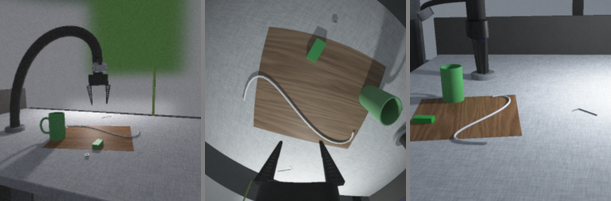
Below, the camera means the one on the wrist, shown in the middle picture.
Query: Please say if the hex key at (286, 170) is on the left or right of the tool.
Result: left
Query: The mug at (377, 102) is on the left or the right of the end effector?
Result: right
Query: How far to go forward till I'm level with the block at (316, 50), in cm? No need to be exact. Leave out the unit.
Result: 11
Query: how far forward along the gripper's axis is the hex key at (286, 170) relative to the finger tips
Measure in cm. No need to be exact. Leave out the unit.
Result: 14
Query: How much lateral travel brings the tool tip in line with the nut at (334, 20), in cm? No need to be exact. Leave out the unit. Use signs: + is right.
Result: 8
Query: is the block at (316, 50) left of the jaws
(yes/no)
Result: No
